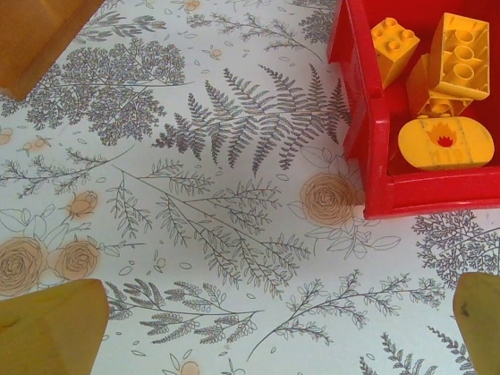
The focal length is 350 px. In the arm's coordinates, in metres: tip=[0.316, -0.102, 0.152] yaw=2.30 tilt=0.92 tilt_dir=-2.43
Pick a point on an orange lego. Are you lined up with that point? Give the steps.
Orange lego: pixel (460, 62)
Going straight down, the gripper lands at: (275, 320)
Gap right in the image ≈ 0.123 m
Gap up in the image ≈ 0.151 m
Image right, in the arm's axes = (cos(yaw), sin(yaw)) = (cos(2.30), sin(2.30)) = (-0.666, 0.746)
Image up, in the arm's axes = (-sin(yaw), cos(yaw)) = (-0.746, -0.666)
Move = gap right * image right + gap up * image up = 0.123 * (-0.666, 0.746) + 0.151 * (-0.746, -0.666) = (-0.195, -0.009) m
New position = tip + move = (0.316, -0.102) + (-0.195, -0.009) = (0.121, -0.111) m
Length of the move = sqrt((-0.195)^2 + (-0.009)^2) = 0.195 m
Lined up (within 0.02 m)? 0.195 >= 0.02, so no
